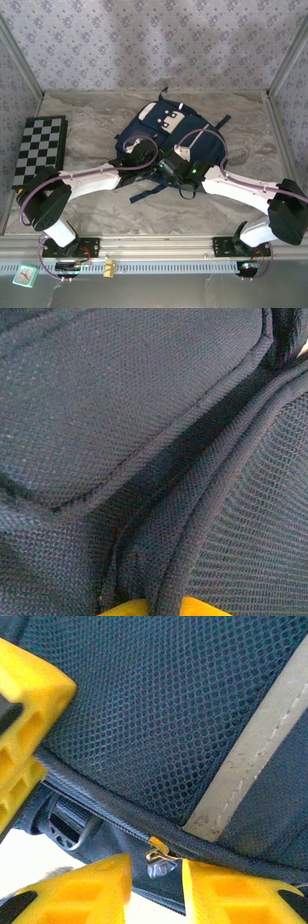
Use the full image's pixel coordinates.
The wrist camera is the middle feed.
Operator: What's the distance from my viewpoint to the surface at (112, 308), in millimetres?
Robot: 86 mm
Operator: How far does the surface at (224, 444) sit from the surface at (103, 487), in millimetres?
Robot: 35 mm
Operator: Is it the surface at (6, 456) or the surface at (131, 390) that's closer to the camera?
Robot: The surface at (6, 456)
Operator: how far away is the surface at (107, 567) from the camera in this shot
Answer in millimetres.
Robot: 95 mm
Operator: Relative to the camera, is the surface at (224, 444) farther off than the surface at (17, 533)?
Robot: Yes
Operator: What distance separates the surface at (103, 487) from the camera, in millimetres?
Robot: 85 mm
